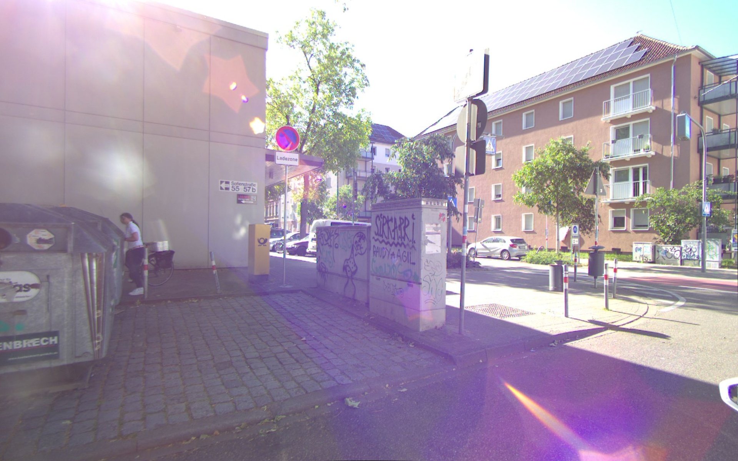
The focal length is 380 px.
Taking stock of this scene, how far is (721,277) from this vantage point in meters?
13.1

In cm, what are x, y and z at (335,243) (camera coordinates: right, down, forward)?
(-76, 20, 792)

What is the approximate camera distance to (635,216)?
25.3 meters

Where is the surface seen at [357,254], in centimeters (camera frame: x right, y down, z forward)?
(-28, 39, 718)

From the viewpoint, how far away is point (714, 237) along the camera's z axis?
1882 cm

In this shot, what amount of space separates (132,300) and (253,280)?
271cm

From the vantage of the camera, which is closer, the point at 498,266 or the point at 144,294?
the point at 144,294

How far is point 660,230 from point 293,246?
2121 cm

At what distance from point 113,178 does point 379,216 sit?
7847 millimetres

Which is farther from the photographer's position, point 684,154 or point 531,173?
point 684,154

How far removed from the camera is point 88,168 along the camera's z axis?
31.7ft

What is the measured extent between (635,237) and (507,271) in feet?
54.6

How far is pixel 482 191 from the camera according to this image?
36.2 meters

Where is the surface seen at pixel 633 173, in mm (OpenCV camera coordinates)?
(20047, -4449, 29022)

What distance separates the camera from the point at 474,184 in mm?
36981

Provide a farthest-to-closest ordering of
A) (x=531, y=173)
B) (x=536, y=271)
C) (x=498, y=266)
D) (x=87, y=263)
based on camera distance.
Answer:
(x=531, y=173), (x=498, y=266), (x=536, y=271), (x=87, y=263)

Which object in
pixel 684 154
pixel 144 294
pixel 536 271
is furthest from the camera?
pixel 684 154

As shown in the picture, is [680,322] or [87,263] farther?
[680,322]

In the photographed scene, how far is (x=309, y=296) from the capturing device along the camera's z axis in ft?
25.9

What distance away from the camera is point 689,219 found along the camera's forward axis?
66.6 feet

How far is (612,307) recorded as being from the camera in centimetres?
732

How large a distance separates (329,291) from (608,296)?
6238 millimetres

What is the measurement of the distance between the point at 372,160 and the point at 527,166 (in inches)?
1552
